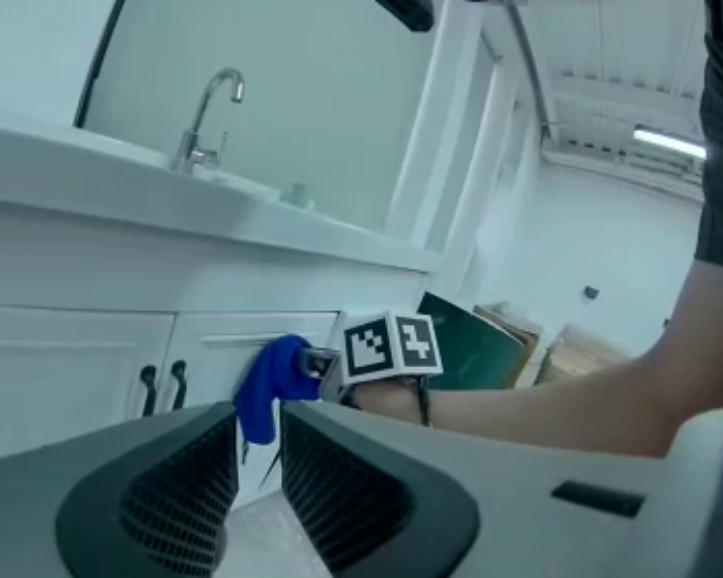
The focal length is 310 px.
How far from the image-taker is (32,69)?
0.965 feet

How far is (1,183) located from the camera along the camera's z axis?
0.103 m

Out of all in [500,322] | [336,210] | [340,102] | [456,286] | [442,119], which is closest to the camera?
[340,102]

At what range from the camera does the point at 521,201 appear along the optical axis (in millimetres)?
3636

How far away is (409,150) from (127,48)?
1.537 metres

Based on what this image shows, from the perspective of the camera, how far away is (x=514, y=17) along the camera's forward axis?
2.141 meters

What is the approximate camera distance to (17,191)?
0.114 metres

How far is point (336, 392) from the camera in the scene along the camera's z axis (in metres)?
0.331

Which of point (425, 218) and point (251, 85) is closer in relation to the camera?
point (251, 85)

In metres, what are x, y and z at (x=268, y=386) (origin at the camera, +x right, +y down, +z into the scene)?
(-0.124, 0.139, 0.419)

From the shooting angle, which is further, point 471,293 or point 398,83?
point 471,293

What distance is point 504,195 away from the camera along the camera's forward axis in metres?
3.286

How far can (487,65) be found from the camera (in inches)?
95.69

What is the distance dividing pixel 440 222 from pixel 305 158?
156.6 centimetres

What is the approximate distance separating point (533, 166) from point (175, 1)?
13.952 feet

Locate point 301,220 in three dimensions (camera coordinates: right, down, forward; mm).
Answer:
(-67, -79, 352)

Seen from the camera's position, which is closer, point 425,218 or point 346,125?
point 346,125

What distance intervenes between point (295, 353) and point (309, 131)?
3.327 feet

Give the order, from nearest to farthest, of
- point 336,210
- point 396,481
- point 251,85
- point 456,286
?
point 396,481
point 251,85
point 336,210
point 456,286

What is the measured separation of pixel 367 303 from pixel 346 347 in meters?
0.267

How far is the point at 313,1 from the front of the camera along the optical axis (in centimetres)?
90.3

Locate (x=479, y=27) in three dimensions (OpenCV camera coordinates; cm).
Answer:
(94.8, -174.7, 180.5)

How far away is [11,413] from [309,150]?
48.18 inches
